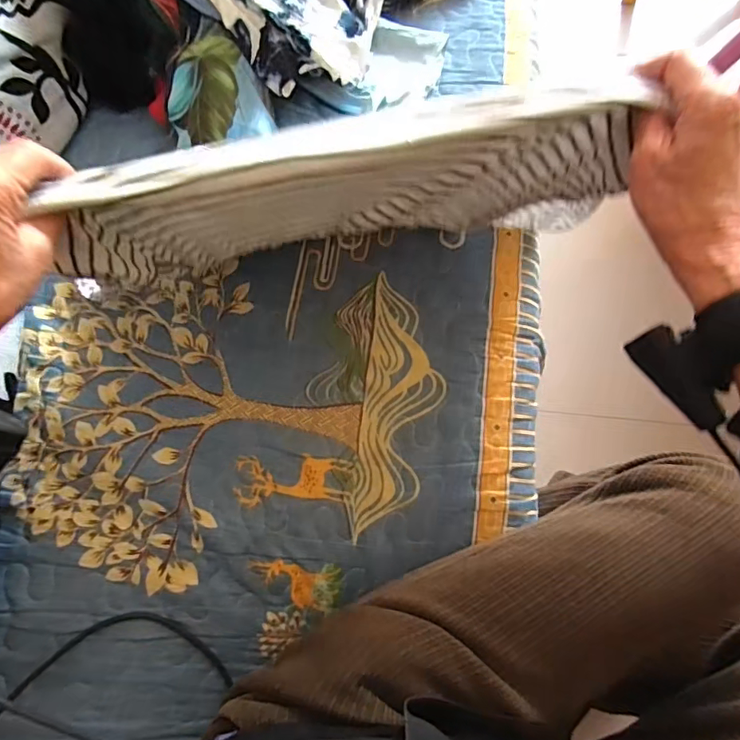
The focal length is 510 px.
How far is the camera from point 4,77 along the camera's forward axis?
469 mm

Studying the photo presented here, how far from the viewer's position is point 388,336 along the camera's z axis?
1.599ft

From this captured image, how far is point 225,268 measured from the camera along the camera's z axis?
0.51 metres

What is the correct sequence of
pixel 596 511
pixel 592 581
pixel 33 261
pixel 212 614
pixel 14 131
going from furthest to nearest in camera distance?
pixel 14 131 → pixel 212 614 → pixel 596 511 → pixel 592 581 → pixel 33 261

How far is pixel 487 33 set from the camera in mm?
596

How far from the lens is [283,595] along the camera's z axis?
448 millimetres

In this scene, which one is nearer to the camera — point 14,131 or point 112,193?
point 112,193

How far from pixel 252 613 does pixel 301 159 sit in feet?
1.21

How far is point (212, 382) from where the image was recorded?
1.557 ft

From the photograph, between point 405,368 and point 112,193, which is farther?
point 405,368

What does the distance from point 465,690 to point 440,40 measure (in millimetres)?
629

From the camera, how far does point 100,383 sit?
18.48 inches

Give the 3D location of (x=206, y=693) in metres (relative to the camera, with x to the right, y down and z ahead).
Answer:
(-0.140, 0.277, 0.435)

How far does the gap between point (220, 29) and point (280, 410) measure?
1.278ft

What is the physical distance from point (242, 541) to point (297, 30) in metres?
0.50

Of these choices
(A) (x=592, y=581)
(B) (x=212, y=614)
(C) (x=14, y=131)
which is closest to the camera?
(A) (x=592, y=581)

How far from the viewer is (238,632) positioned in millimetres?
440

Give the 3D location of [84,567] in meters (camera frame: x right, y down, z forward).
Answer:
(-0.242, 0.167, 0.431)

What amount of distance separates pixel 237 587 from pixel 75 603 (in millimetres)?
133

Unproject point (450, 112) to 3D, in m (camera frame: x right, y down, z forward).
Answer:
(0.049, -0.159, 0.314)

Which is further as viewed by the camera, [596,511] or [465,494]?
[465,494]

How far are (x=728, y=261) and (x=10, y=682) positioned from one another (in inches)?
22.90

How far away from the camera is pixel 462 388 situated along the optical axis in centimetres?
47.7
